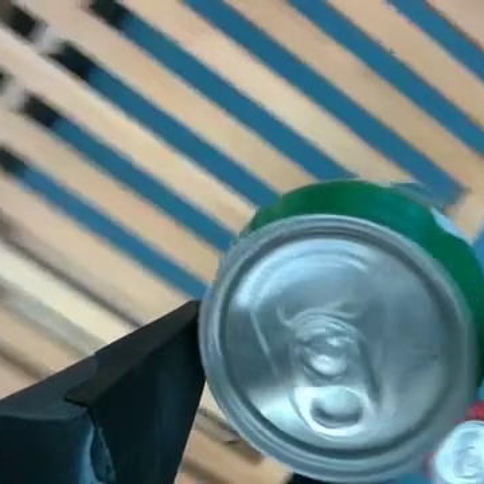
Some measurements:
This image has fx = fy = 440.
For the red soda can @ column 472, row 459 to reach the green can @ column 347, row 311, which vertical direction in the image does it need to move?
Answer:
Up
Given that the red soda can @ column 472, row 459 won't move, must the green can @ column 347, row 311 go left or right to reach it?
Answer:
Right
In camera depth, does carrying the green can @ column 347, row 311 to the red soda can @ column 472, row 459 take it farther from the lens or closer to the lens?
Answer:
Farther
